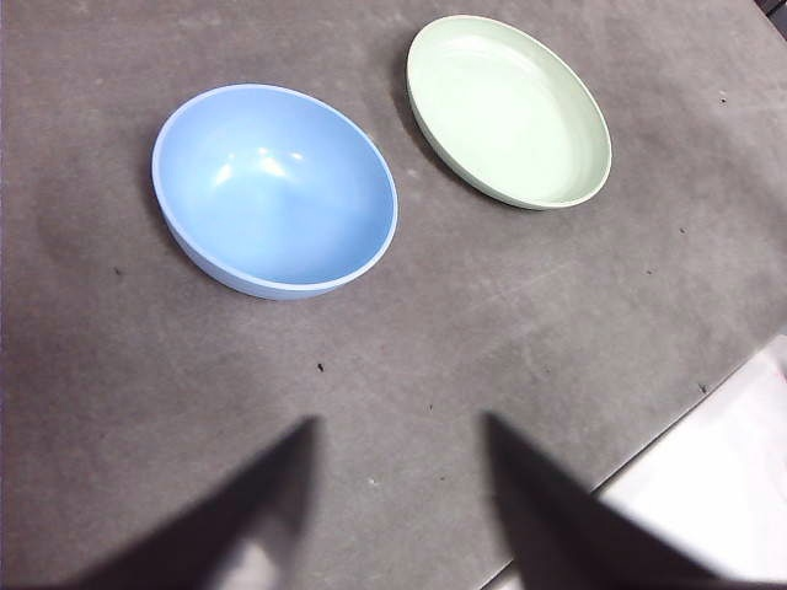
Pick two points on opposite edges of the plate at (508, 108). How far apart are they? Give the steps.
Real size: about 20.0 cm
Edge pixels: (421, 29), (591, 198)
Size in the image = sqrt((591 - 421)^2 + (198 - 29)^2) = 240 px
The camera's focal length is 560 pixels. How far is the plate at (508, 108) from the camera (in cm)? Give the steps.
Distance = focal length * real size / size in the image = 560 * 20.0 / 240 = 46.7 cm
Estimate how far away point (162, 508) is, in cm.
27.1
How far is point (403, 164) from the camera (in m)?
0.431
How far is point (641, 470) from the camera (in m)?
0.397
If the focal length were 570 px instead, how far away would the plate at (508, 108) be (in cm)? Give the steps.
Distance = focal length * real size / size in the image = 570 * 20.0 / 240 = 47.5 cm
